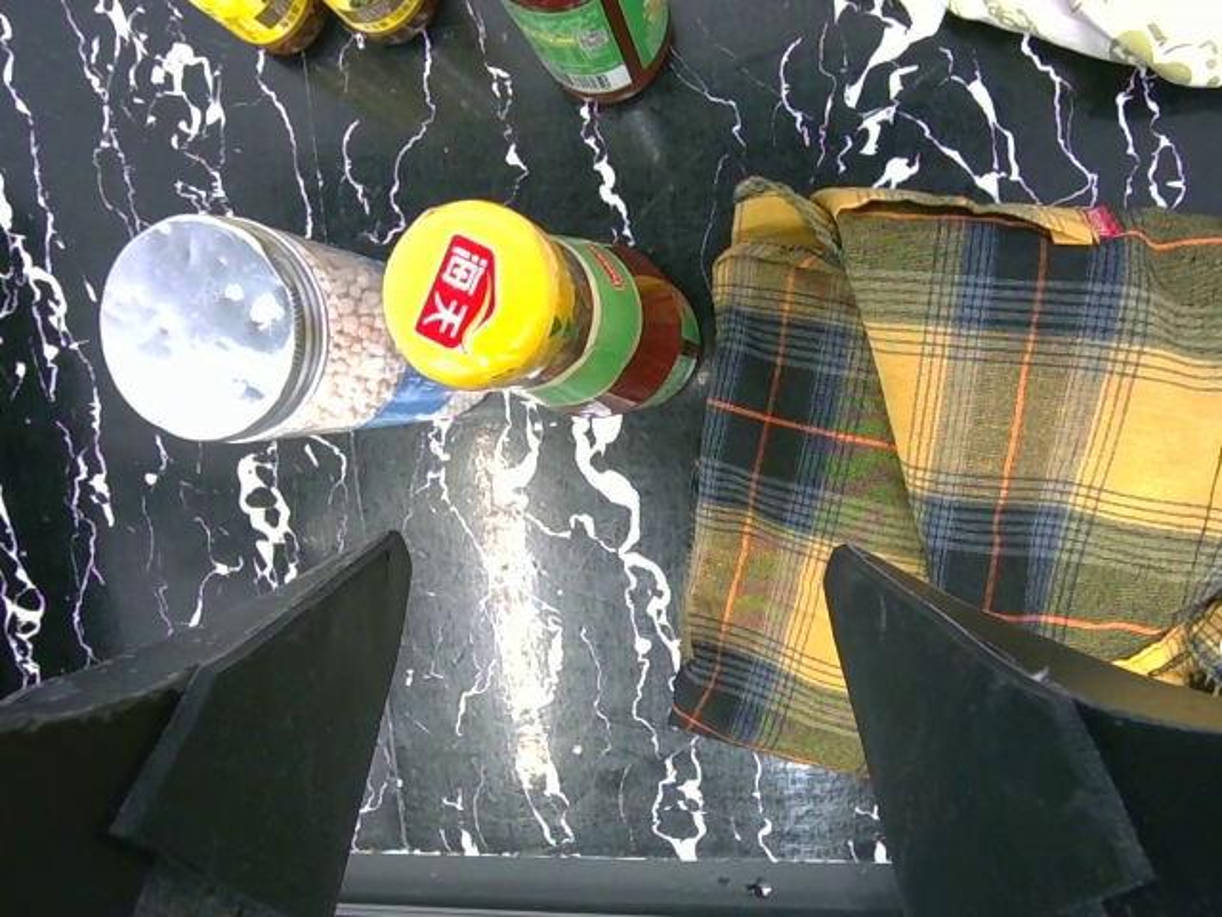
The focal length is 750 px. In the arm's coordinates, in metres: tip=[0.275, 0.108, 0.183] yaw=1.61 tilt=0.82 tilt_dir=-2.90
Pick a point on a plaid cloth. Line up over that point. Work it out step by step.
Plaid cloth: pixel (965, 390)
Where the gripper would land: (697, 490)
Error right in the picture ≈ 0.092 m
Error up in the picture ≈ 0.036 m
Picture right, in the arm's axes = (cos(yaw), sin(yaw)) = (cos(1.61), sin(1.61)) = (-0.039, 0.999)
Picture up, in the arm's axes = (-sin(yaw), cos(yaw)) = (-0.999, -0.039)
Move = error right × picture right + error up × picture up = 0.092 × (-0.039, 0.999) + 0.036 × (-0.999, -0.039) = (-0.040, 0.091) m
New position = tip + move = (0.275, 0.108) + (-0.040, 0.091) = (0.235, 0.199) m
Distance to move = √((-0.040)² + 0.091²) = 0.099 m
Lined up before moving (within 0.02 m)? 0.099 ≥ 0.02, so no
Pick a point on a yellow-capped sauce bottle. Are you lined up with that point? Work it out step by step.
Yellow-capped sauce bottle: pixel (281, 27)
Where the gripper would land: (697, 490)
Error right in the picture ≈ -0.170 m
Error up in the picture ≈ 0.191 m
Picture right, in the arm's axes = (cos(yaw), sin(yaw)) = (cos(1.61), sin(1.61)) = (-0.039, 0.999)
Picture up, in the arm's axes = (-sin(yaw), cos(yaw)) = (-0.999, -0.039)
Move = error right × picture right + error up × picture up = -0.170 × (-0.039, 0.999) + 0.191 × (-0.999, -0.039) = (-0.184, -0.177) m
New position = tip + move = (0.275, 0.108) + (-0.184, -0.177) = (0.091, -0.069) m
Distance to move = √((-0.184)² + (-0.177)²) = 0.255 m
Lined up (within 0.02 m)? 0.255 ≥ 0.02, so no
